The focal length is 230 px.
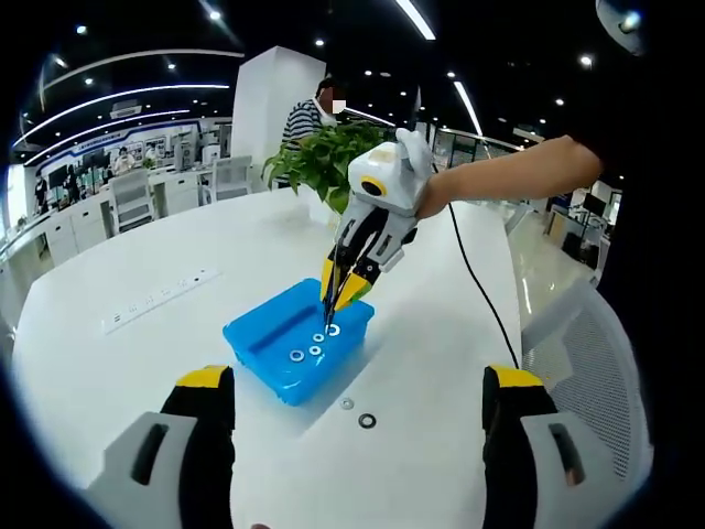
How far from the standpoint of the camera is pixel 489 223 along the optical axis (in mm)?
1100

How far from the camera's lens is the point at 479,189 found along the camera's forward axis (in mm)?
258

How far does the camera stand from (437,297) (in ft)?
1.46

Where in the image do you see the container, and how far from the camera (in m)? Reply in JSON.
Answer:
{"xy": [253, 330], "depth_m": 0.281}

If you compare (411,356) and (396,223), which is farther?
(411,356)

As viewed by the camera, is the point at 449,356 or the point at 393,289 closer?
the point at 449,356

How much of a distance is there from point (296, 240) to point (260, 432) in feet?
1.62

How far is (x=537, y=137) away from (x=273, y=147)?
5762 millimetres

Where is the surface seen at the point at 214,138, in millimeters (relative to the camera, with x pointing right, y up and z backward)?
(-3472, 3081, -4235)

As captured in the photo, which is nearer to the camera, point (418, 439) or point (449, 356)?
point (418, 439)

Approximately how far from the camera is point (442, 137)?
5.42 m

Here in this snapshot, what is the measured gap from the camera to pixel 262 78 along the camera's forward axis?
7.331 ft

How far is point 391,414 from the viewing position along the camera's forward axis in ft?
0.73

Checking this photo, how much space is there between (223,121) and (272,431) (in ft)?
20.68

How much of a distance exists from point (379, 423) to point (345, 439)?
0.04 meters

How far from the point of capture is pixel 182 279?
0.38 metres

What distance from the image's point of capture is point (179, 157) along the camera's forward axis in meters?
2.15

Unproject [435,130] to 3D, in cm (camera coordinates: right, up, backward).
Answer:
(215.3, 373.3, -541.7)
